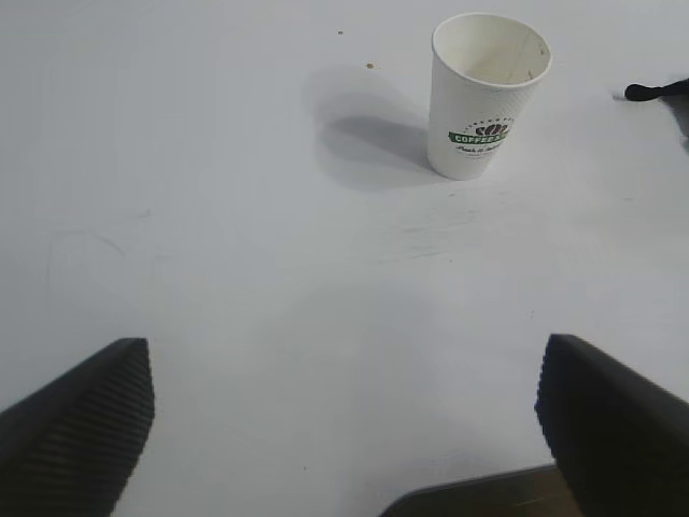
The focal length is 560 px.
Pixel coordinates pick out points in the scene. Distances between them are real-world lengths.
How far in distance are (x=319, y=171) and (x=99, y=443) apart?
38.9cm

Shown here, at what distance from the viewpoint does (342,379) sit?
373 millimetres

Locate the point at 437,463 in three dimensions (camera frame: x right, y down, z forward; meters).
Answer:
(0.053, 0.136, 0.346)

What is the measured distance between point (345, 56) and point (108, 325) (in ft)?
1.136

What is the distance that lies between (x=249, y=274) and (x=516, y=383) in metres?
0.205

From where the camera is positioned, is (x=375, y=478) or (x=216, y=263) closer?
(x=375, y=478)

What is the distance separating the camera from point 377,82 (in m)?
0.547

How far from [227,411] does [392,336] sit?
0.399 ft

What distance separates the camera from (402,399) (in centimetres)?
36.8

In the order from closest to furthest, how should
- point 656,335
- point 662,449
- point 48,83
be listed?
point 662,449 → point 656,335 → point 48,83

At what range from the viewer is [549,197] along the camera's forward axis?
47.9cm

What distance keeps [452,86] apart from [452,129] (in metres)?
0.041

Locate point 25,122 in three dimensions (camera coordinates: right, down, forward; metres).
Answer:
(-0.283, -0.106, 0.485)

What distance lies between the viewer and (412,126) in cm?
51.5

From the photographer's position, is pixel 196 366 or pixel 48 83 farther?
pixel 48 83

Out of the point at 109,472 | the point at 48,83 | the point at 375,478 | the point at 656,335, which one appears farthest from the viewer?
the point at 48,83

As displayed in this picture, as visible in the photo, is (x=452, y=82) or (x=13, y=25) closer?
(x=452, y=82)

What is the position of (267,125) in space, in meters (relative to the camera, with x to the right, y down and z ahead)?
(-0.076, -0.108, 0.503)

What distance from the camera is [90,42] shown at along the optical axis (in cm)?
55.1

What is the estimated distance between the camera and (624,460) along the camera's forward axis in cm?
9.2

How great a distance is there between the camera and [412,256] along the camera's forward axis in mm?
433

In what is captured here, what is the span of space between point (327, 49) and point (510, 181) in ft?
0.769

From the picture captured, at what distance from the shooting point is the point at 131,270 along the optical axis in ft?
1.342
